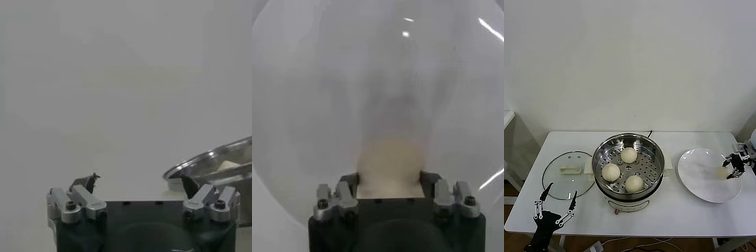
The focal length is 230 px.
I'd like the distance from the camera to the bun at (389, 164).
9.0 inches from the camera.
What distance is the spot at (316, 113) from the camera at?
Looks like 9.7 inches.
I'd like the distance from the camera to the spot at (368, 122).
I'd estimate 10.0 inches.
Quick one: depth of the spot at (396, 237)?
It's roughly 4.6 inches from the lens.
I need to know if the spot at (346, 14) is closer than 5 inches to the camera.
Nope
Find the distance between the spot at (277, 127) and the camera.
9.2 inches.
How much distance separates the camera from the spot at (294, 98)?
Estimated at 9.5 inches.
